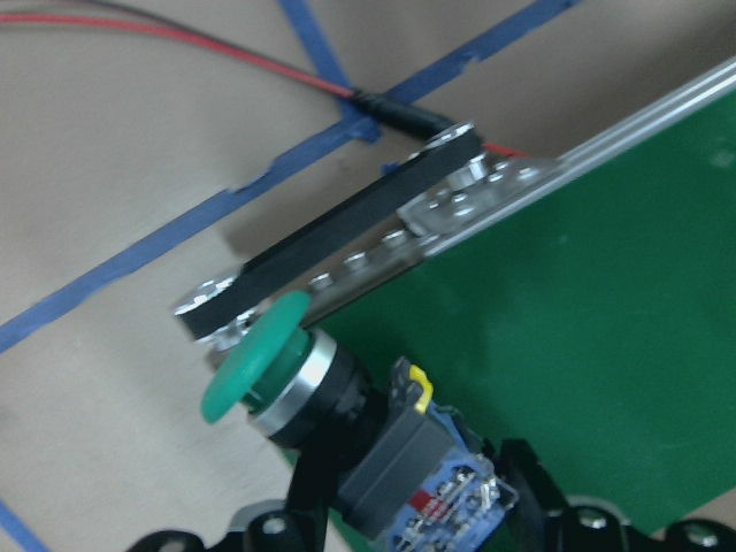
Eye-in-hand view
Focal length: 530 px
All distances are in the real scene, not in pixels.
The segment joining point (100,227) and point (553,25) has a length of 0.214 meters.
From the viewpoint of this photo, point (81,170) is 0.221 meters away.
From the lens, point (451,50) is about 0.228 meters away.
